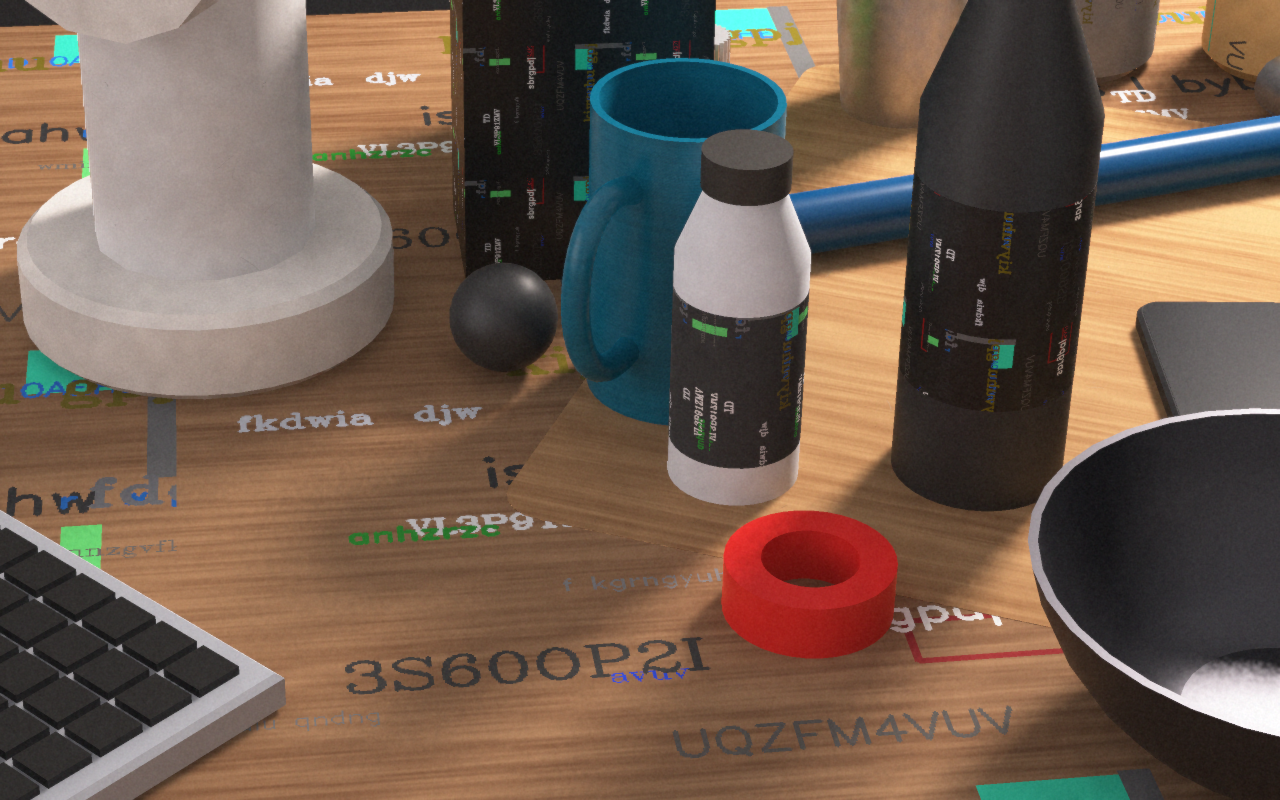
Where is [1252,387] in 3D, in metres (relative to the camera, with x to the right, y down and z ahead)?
(0.222, -0.005, 1.003)

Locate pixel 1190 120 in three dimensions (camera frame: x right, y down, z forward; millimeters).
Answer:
(242, -123, 1214)

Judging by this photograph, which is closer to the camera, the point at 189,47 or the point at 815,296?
the point at 189,47

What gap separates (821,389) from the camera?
1.011m

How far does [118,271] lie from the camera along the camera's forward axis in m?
1.004

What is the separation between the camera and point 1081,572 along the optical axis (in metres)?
0.856

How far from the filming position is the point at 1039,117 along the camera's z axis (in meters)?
0.871

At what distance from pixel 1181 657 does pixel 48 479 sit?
0.386 m

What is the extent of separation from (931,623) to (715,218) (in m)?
0.149

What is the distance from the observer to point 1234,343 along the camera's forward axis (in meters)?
1.030

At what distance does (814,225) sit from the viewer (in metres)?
1.083

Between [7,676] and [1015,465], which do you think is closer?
[7,676]

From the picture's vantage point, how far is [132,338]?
0.981 meters

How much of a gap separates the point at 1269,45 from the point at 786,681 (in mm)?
504

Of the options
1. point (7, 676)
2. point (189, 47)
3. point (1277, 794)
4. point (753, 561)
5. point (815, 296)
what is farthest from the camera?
point (815, 296)

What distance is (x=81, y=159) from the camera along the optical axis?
3.802ft

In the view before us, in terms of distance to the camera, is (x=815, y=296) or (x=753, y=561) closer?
(x=753, y=561)

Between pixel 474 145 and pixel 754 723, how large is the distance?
29.6 centimetres

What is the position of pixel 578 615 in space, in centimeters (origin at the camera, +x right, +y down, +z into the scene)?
(-2.0, 6.9, 88.8)

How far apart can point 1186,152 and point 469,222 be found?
30.2 centimetres

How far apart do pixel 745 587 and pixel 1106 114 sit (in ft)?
1.410

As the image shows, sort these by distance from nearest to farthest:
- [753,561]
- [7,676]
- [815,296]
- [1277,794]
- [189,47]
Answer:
[1277,794], [7,676], [753,561], [189,47], [815,296]

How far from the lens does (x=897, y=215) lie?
3.591ft
